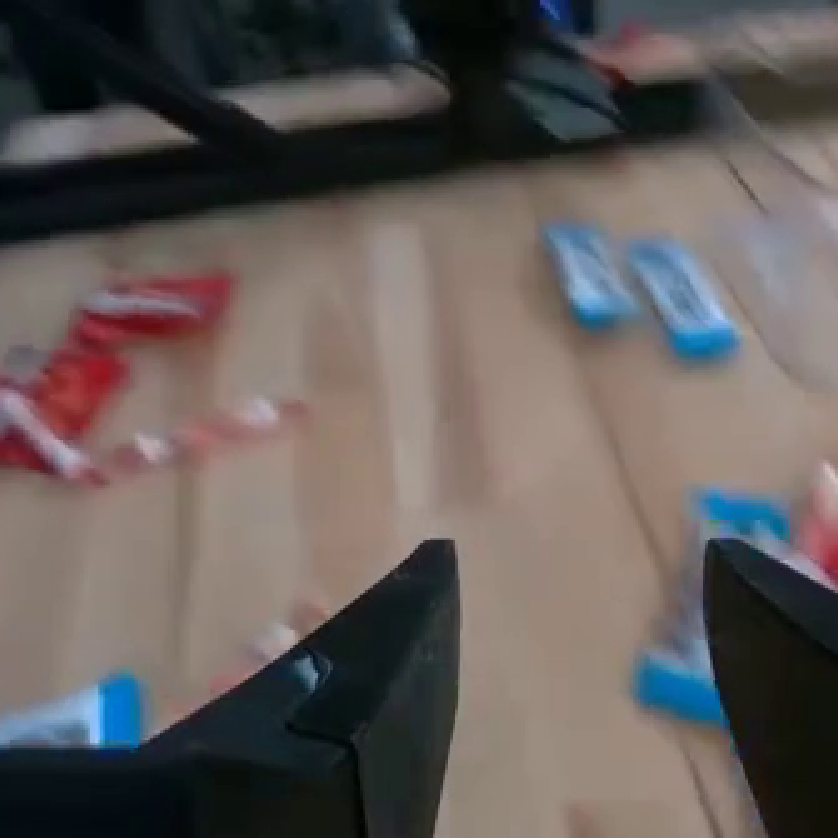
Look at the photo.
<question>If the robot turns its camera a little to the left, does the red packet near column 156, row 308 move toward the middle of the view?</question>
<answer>Yes</answer>
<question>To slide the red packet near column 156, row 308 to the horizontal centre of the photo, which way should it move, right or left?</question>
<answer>Right</answer>
